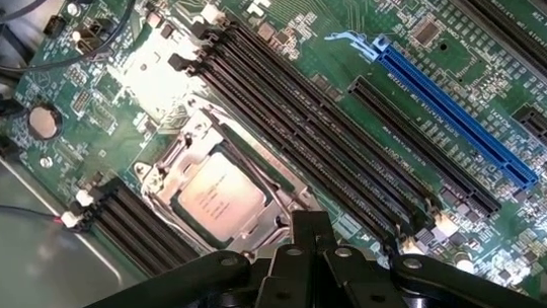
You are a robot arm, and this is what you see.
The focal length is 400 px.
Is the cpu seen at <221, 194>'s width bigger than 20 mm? yes
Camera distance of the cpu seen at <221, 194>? 0.221 m
